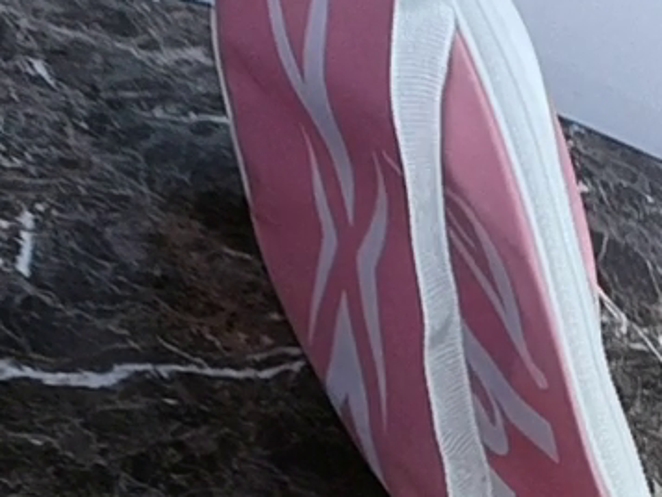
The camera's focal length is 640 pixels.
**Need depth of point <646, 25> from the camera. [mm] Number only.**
508

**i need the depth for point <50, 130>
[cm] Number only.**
34

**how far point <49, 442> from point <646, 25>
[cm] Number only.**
56

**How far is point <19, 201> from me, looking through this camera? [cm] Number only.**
30

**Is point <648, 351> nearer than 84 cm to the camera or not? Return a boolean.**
True

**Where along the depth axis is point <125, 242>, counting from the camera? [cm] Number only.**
31

